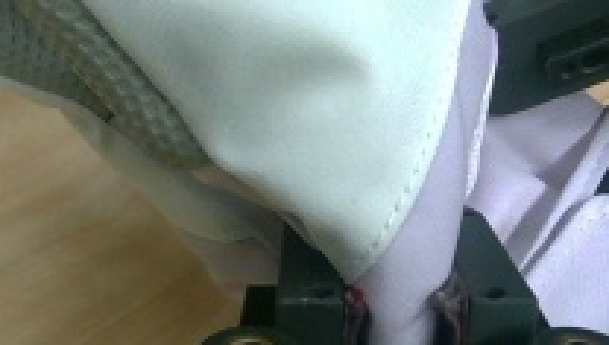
Question: Which one is less deep in the scene, the spot at <57, 168> or the spot at <206, 80>?
Answer: Should be the spot at <206, 80>.

Question: What's the 3D distance the spot at <282, 176> to the spot at <42, 65>? Roughly is fine.
Answer: Somewhere around 3 cm.

Question: Give me the range from the camera to the spot at <598, 247>. Roughly is fine.
Answer: 9 cm from the camera.

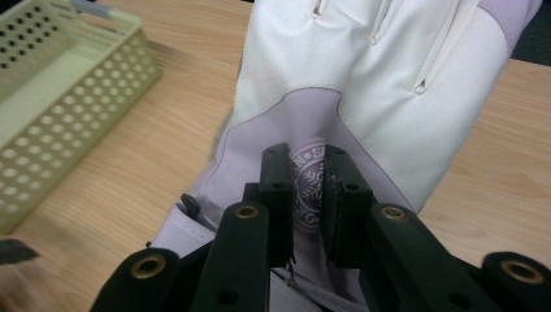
Question: Which one is less deep in the scene, the spot at <73, 278> or the spot at <429, 99>?
Answer: Should be the spot at <429, 99>.

Question: What's the 3D distance the spot at <73, 278> to the spot at <472, 83>? Roughly is fine.
Answer: Somewhere around 35 cm.

Question: Give me the range from the camera to the spot at <46, 86>. Roughly is fine.
Answer: 42 cm from the camera.

